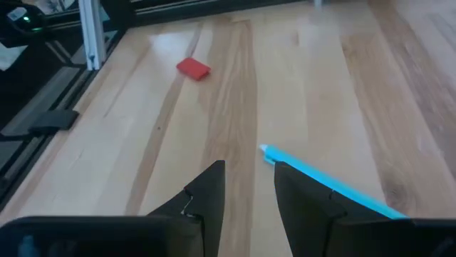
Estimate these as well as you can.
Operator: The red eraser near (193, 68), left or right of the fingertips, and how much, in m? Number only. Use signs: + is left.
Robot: 0.054
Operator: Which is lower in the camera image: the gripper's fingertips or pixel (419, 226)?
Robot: pixel (419, 226)
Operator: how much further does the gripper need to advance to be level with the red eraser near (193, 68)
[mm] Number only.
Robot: 190
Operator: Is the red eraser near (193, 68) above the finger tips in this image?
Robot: yes
